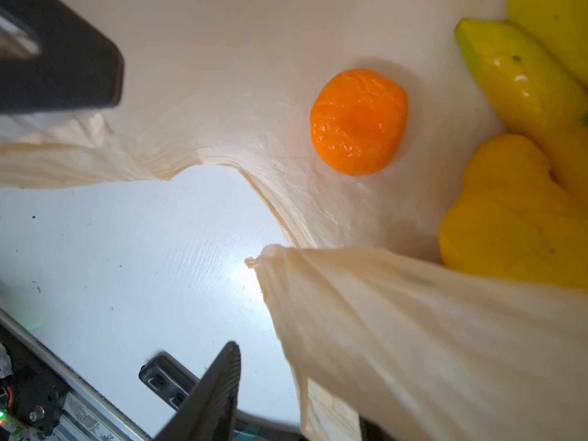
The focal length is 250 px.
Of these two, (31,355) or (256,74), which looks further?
(31,355)

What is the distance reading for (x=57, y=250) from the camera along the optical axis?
9.95 inches

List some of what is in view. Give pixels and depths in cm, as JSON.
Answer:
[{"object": "yellow lemon", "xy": [516, 217], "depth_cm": 11.3}, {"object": "orange tangerine", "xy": [359, 122], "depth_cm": 14.4}]

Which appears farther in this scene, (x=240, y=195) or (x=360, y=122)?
(x=240, y=195)

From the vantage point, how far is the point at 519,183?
122 millimetres

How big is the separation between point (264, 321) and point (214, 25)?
8.88 inches

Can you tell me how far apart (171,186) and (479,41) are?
23.5cm

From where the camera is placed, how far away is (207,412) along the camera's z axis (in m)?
0.065

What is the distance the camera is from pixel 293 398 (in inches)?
8.03

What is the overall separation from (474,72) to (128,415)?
39.2cm

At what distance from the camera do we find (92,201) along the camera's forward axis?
9.35 inches

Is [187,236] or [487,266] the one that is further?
[187,236]

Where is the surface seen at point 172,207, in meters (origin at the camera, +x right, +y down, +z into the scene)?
(-0.107, -0.011, 0.216)

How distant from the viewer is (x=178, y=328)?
0.225 m

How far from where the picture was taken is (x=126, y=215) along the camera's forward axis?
0.751 feet

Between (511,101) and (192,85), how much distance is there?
21.9 cm

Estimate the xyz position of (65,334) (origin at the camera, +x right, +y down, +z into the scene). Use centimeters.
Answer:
(-24.2, 11.3, 26.0)

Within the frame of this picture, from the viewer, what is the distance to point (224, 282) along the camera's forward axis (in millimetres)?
210
